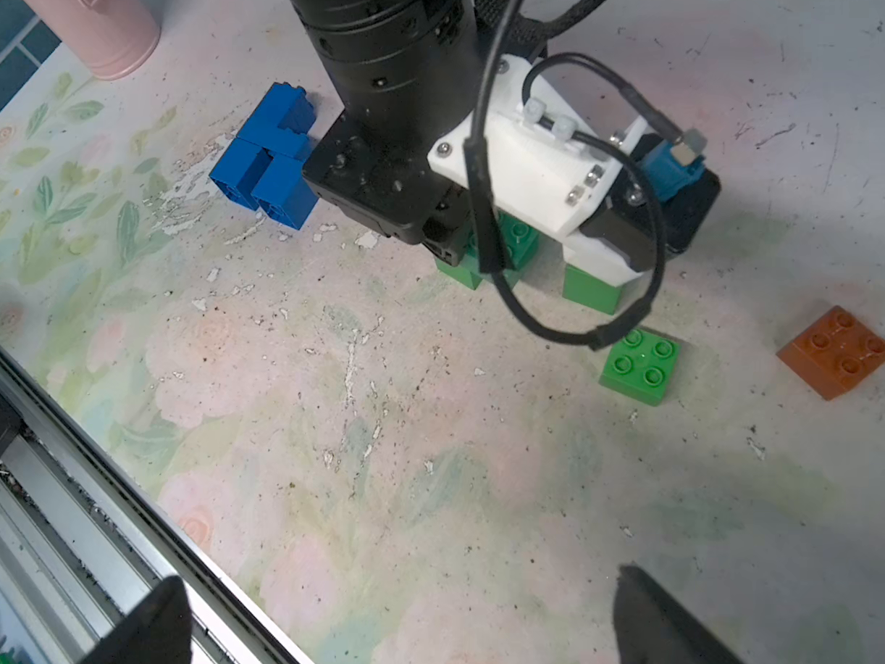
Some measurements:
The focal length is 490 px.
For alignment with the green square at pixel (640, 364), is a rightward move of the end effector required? Yes
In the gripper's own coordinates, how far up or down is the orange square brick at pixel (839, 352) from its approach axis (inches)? Down by 1.5 in
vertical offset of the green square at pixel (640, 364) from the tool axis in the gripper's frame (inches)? Down by 2.2 in
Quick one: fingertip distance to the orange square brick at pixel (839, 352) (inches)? 10.6 in
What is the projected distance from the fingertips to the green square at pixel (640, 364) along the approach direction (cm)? 16.5 cm
